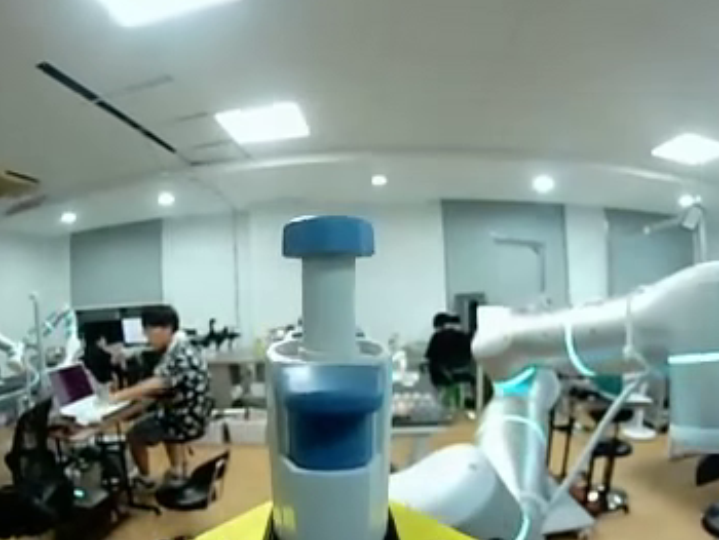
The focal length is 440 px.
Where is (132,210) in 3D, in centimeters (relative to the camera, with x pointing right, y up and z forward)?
(-276.7, 83.0, 486.8)

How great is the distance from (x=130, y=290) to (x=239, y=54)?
4.433m

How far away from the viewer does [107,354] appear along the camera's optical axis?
15.203ft

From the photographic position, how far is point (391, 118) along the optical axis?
323.7cm

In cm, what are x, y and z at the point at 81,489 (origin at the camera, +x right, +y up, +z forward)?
(-174.0, -130.9, 205.6)

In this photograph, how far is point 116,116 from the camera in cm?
254.9

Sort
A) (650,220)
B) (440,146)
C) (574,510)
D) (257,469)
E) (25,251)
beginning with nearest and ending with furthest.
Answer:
(574,510)
(257,469)
(440,146)
(25,251)
(650,220)

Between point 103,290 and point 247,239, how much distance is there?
231.1cm

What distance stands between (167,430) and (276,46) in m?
2.359

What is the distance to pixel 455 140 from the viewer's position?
3715mm

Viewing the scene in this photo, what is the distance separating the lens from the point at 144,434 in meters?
2.389

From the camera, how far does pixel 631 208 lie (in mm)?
5389

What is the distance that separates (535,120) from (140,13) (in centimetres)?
280.2

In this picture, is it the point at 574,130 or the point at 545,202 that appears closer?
the point at 574,130

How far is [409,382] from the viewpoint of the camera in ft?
8.383

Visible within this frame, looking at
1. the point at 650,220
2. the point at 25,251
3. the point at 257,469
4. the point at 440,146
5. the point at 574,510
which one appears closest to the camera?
the point at 574,510

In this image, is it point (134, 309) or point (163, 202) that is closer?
point (163, 202)

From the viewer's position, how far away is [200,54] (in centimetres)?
207.9

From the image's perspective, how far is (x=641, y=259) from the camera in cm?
529.7

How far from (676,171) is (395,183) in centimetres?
322.7

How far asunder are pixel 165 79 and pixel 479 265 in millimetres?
4327

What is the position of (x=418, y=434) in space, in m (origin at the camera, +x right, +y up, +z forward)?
(0.253, -0.680, 1.724)

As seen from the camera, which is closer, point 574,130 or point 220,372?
point 574,130
